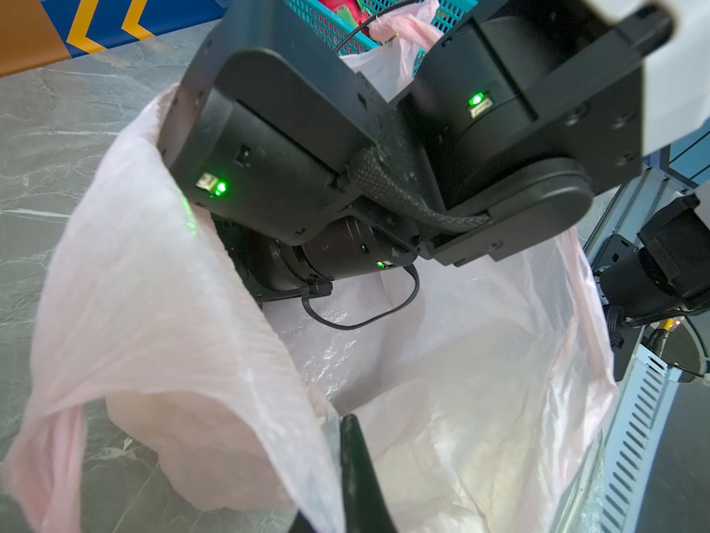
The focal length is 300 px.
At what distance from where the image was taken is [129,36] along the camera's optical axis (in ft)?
1.622

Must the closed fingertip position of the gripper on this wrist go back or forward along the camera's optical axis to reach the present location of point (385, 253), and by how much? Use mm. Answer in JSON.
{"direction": "forward", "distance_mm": 41}

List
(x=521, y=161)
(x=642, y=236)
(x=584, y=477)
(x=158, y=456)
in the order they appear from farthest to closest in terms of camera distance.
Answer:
(x=642, y=236)
(x=584, y=477)
(x=158, y=456)
(x=521, y=161)

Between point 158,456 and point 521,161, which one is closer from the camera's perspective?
point 521,161

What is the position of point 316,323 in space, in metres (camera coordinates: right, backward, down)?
(-0.040, -0.301, 0.054)

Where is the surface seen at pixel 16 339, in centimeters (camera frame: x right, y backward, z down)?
(-29.7, -25.0, 6.0)

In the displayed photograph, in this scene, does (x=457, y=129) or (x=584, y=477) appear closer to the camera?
(x=457, y=129)

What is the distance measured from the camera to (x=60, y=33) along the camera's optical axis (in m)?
0.430

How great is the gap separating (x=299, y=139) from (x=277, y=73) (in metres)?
0.017

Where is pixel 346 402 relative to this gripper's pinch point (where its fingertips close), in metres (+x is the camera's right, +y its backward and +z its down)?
(-0.003, -0.177, 0.066)

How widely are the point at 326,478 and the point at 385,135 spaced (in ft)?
0.317

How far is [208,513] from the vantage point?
22.1 cm

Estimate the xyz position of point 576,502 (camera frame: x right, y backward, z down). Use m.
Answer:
(0.190, -0.268, 0.189)

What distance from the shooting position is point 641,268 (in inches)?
12.59

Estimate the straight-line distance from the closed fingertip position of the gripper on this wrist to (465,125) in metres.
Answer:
0.106

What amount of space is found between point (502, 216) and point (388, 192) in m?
0.040

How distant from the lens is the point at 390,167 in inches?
3.87

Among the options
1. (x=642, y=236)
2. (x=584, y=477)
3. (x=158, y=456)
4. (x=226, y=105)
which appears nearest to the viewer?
(x=226, y=105)

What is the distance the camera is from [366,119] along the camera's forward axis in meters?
0.097

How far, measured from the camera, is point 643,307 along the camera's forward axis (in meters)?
0.330

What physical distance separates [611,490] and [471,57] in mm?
358

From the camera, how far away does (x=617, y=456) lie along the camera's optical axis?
29.3 cm

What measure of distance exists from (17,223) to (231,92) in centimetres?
39.4

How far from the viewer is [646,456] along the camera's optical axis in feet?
0.978

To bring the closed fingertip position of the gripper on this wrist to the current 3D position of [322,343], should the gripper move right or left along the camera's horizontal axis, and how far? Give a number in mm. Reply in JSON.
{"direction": "left", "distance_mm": 28}

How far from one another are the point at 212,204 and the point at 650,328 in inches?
19.31
